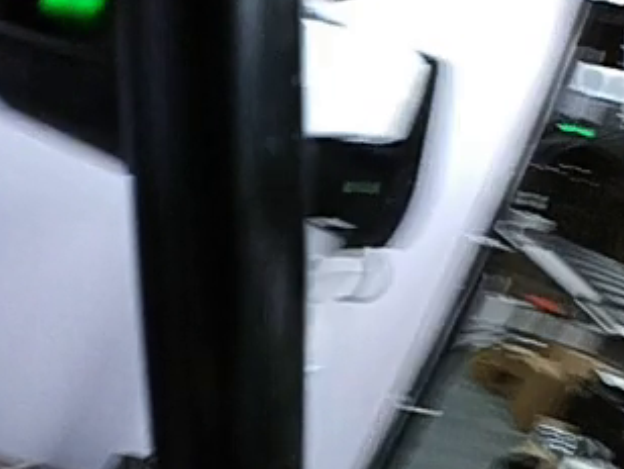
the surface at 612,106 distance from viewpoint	28.8 inches.
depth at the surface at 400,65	13.8 inches.
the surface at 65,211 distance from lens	24.8 inches.
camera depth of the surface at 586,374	148.1 inches.
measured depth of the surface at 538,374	163.5 inches.
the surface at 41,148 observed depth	24.0 inches.
